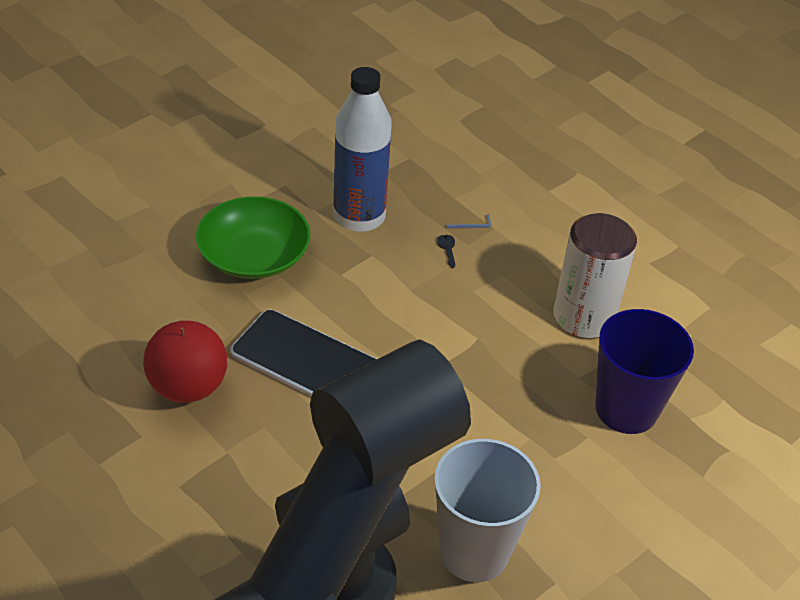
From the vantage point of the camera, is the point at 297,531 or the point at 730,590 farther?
the point at 730,590

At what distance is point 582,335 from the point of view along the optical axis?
127.1cm

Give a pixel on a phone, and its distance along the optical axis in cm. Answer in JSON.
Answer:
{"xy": [296, 352], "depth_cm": 123.2}

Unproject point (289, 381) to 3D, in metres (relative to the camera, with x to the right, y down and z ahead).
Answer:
(-0.108, 0.080, 1.207)

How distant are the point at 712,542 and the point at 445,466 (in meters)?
0.268

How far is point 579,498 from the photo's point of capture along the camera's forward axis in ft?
3.738

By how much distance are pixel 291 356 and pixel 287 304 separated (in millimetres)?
80

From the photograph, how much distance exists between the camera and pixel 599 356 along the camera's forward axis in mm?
1154

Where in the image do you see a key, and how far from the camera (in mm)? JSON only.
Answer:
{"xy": [448, 246], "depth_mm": 1357}

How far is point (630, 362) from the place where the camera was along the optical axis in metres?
1.214

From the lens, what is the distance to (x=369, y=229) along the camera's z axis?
137.2cm

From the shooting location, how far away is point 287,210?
1.352m

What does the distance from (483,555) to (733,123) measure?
0.761 m

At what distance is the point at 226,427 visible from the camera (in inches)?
46.17

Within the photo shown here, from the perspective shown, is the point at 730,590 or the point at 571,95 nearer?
the point at 730,590

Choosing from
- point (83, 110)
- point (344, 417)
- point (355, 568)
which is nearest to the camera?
point (344, 417)

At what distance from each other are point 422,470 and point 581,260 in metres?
0.258

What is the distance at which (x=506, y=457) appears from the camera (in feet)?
3.443

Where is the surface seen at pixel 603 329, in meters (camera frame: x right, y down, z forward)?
(0.190, 0.028, 1.155)
